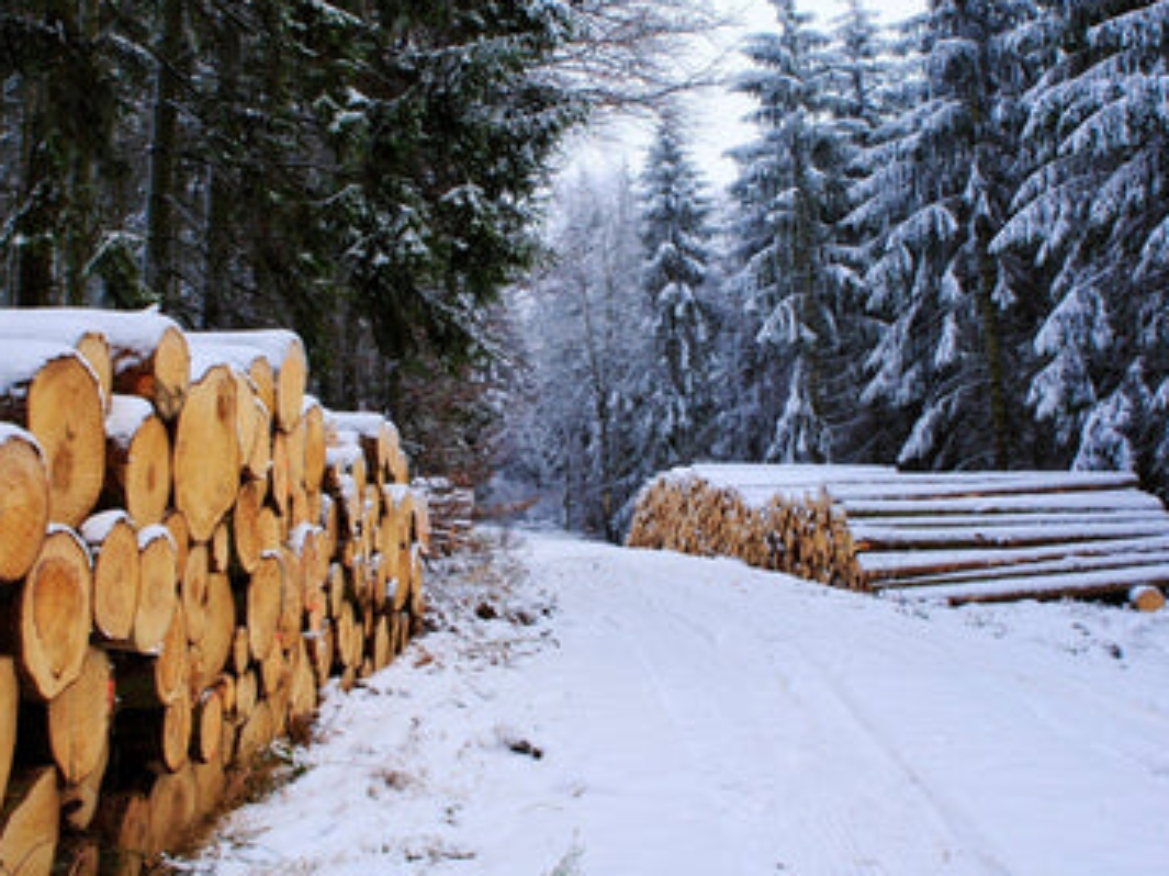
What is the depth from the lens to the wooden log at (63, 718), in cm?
268.0
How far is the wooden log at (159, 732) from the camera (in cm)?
312.9
